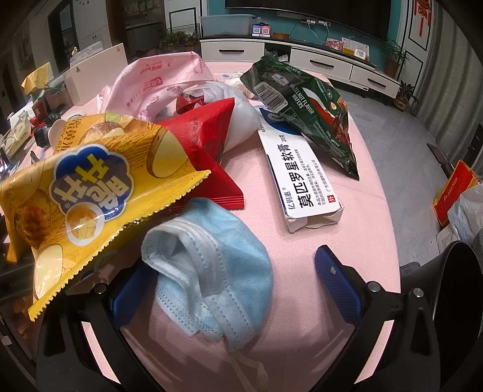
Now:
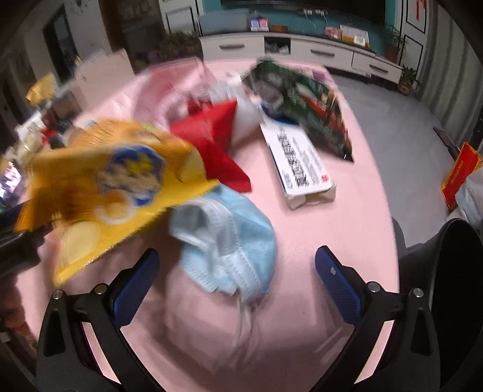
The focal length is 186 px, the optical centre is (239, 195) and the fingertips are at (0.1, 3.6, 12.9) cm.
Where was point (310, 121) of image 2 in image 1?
[315, 132]
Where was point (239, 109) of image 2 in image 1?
[236, 110]
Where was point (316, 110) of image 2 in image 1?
[324, 119]
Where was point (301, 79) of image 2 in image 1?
[309, 82]
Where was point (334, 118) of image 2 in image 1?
[341, 128]
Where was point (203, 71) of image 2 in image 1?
[198, 67]
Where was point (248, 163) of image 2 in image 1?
[242, 174]
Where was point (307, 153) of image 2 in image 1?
[311, 168]
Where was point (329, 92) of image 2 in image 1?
[339, 99]
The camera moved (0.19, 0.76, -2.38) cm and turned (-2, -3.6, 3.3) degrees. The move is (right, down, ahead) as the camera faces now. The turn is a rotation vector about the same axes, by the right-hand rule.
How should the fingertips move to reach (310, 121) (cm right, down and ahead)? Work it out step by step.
Match in image 1: (315, 132)
Lens distortion: significant, but it mostly cancels in the depth
With the camera's turn undone = (315, 132) rotated by (2, 3.6, -3.3) degrees = (326, 118)
Shift in x = 326 - 310 = 16 px
Pixels from centre = 326 - 239 = 87 px
Depth = (focal length * move right - pixels from centre * move ahead) / shift = (186 * 0.19 - 87 * (-2.38)) / 16 = (35.34 - (-207.06)) / 16 = 242.4 / 16 = 15.2 cm
Right of the camera ≈ 6.4 cm
Down from the camera ≈ -6.7 cm
From the fingertips = (right, down, depth) - fingertips = (6.4, -6.7, 15.2) - (0.1, 3.6, 12.9) = (6.3, -10.3, 2.3) cm
Would closing now pinch that exact spot? no
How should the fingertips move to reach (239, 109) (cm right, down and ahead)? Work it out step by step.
Match in image 1: (236, 110)
Lens distortion: small
With the camera's turn undone = (236, 110) rotated by (2, 3.6, -3.3) degrees = (243, 102)
Shift in y = 102 - 109 = -7 px, too small to triangulate
Estimated depth ≈ 15.8 cm
Right of the camera ≈ 0.0 cm
Down from the camera ≈ -8.0 cm
From the fingertips = (right, down, depth) - fingertips = (0.0, -8.0, 15.8) - (0.1, 3.6, 12.9) = (-0.1, -11.6, 2.9) cm
Would closing now pinch that exact spot? no
